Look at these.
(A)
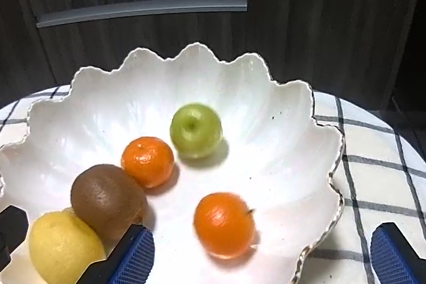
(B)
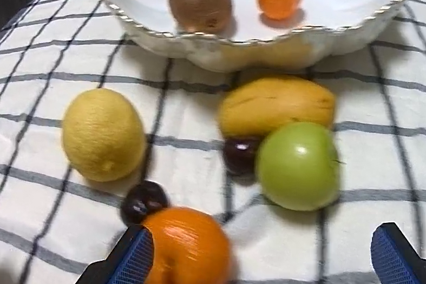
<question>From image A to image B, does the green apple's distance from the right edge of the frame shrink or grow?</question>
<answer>shrink</answer>
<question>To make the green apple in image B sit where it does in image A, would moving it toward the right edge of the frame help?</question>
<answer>no</answer>
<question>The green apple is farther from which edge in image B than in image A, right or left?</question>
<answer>left</answer>
